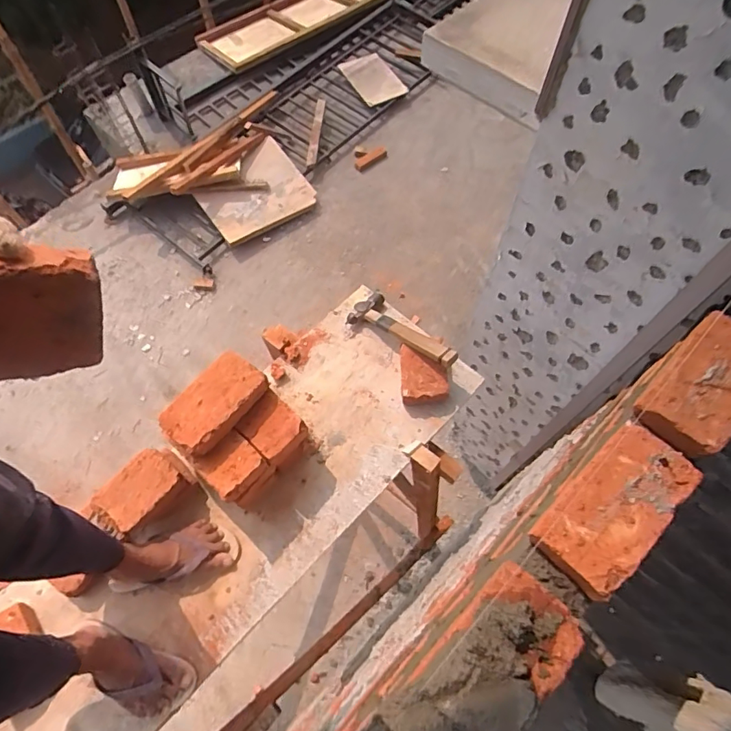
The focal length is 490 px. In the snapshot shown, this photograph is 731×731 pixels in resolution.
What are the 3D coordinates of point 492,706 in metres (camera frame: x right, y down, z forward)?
(0.118, 0.316, 0.456)

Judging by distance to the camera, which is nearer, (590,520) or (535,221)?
(590,520)

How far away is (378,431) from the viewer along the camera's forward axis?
1.110 metres

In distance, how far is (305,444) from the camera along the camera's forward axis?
43.03 inches

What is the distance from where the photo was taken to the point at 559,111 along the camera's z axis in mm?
823

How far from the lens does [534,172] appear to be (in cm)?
92.6

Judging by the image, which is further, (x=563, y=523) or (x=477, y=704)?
(x=563, y=523)

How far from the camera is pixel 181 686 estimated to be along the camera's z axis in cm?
90.1

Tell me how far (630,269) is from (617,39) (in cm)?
38.9

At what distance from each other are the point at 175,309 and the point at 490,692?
2597 mm

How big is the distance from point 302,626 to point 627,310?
1752mm

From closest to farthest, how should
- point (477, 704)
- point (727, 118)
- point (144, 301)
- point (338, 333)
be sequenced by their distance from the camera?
point (477, 704) → point (727, 118) → point (338, 333) → point (144, 301)

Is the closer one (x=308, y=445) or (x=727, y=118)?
(x=727, y=118)

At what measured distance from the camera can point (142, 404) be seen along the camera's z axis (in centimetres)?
247.0

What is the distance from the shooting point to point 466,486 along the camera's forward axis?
2.225m

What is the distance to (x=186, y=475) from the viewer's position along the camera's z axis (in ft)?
3.353

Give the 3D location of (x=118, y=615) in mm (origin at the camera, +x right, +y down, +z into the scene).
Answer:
(-474, 480, 945)

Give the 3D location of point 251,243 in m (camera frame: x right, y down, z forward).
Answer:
(-0.652, -0.700, 2.824)

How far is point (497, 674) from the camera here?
1.552 ft

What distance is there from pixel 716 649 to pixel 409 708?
5.659 feet

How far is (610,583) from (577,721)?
1.821m

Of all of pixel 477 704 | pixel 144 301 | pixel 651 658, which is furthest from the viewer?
pixel 144 301

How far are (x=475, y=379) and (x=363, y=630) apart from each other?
1.366m
